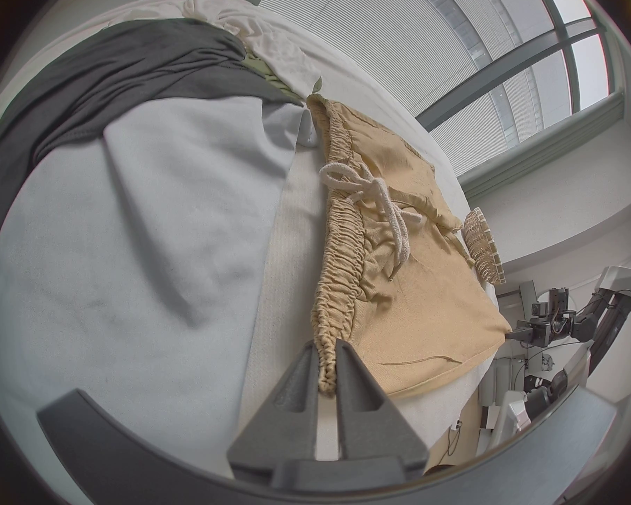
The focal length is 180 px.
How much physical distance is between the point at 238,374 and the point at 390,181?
25.6 centimetres

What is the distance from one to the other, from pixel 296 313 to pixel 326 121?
0.707ft

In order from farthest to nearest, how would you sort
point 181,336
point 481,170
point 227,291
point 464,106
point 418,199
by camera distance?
point 481,170 → point 464,106 → point 418,199 → point 227,291 → point 181,336

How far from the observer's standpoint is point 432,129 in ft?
3.350

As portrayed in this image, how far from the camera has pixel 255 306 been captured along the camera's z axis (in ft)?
0.340

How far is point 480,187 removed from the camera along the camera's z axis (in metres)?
1.310

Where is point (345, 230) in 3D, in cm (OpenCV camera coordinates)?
(2.2, -1.6, 12.8)

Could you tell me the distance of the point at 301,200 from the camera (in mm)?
157

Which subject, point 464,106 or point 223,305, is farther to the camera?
point 464,106

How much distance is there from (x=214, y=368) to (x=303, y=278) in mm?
82

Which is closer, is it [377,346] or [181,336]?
[181,336]

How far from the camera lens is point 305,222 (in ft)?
0.496

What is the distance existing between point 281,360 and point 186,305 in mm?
67

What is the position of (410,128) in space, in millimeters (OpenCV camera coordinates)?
(365, -482, 563)

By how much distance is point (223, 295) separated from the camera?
0.299 ft

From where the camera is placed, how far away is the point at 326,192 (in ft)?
0.586

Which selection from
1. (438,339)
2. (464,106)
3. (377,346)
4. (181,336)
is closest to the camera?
(181,336)

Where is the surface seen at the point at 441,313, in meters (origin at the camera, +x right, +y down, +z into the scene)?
(0.176, 0.087, 0.214)

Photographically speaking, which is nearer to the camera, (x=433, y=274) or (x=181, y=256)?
(x=181, y=256)

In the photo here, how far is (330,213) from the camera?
0.442 feet

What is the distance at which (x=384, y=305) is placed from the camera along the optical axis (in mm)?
155

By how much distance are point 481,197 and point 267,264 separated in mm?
2288

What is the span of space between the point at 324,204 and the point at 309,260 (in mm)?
62
